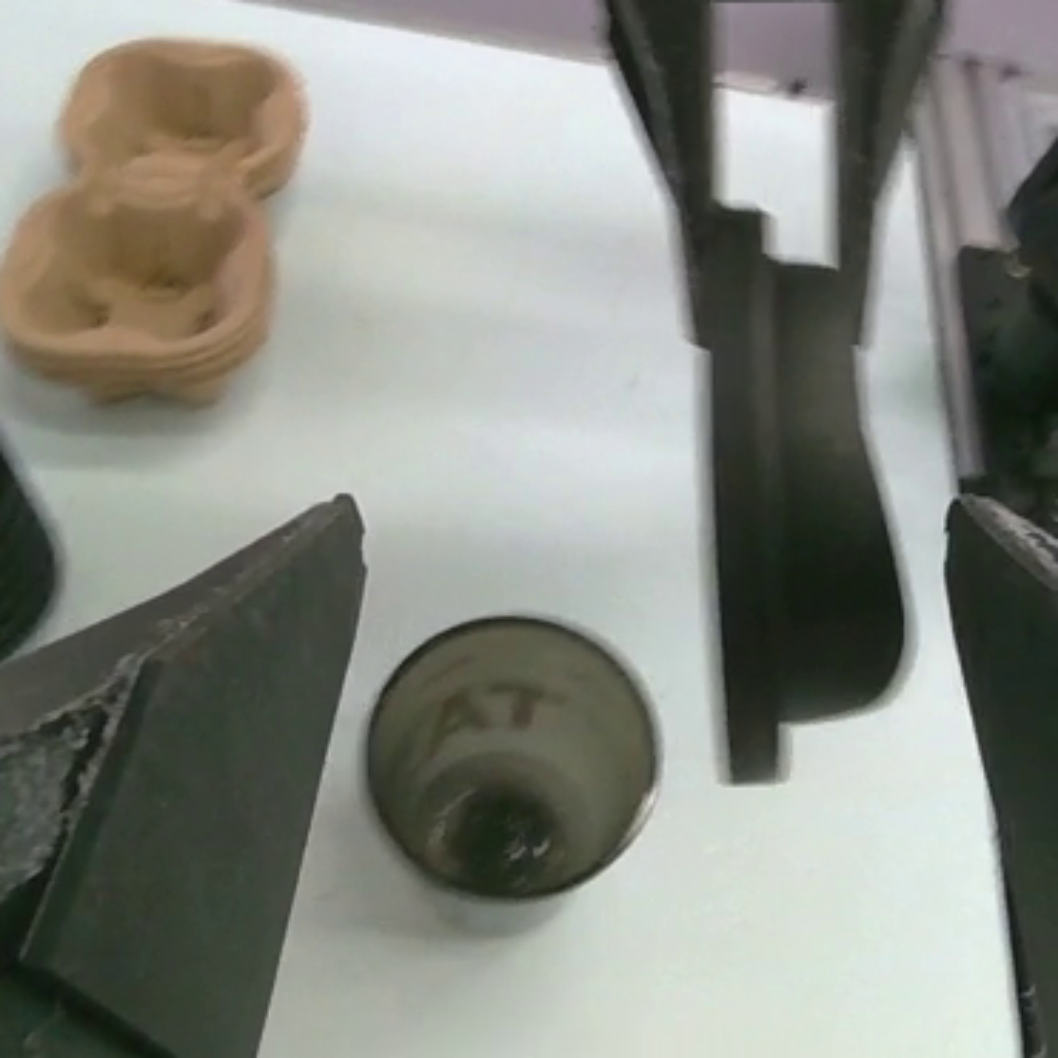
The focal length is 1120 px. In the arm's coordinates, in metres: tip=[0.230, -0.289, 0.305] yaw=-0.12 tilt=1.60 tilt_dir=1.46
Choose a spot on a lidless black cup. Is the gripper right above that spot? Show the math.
Lidless black cup: pixel (511, 734)
Where the gripper would land: (538, 1032)
Error right in the image ≈ -0.017 m
Error up in the image ≈ 0.092 m
Image right, in the arm's axes = (cos(yaw), sin(yaw)) = (cos(-0.12), sin(-0.12)) = (0.993, -0.120)
Image up, in the arm's axes = (-sin(yaw), cos(yaw)) = (0.120, 0.993)
Move = error right * image right + error up * image up = -0.017 * (0.993, -0.120) + 0.092 * (0.120, 0.993) = (-0.006, 0.093) m
Target = tip + move = (0.230, -0.289) + (-0.006, 0.093) = (0.224, -0.196) m
Length of the move = sqrt((-0.006)^2 + 0.093^2) = 0.093 m
Lined up (within 0.02 m)? 0.093 >= 0.02, so no
